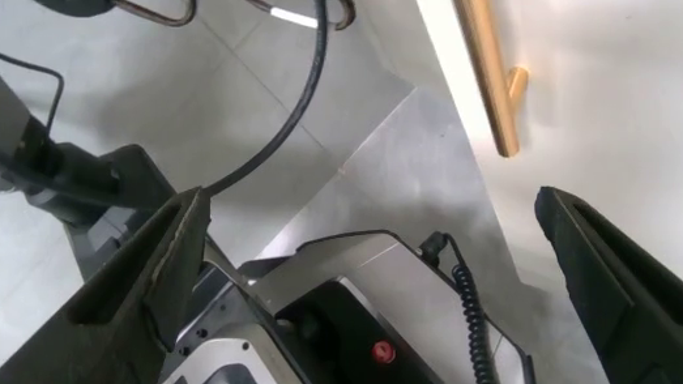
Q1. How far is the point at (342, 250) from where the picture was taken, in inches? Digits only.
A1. 35.7

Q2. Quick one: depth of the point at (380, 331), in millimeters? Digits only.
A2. 826

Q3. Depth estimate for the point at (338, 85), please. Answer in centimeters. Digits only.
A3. 81.3

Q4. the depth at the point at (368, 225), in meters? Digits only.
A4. 0.947

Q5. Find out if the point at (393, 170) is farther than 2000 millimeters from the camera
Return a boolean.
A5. False

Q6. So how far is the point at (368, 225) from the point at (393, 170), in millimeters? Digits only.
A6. 132

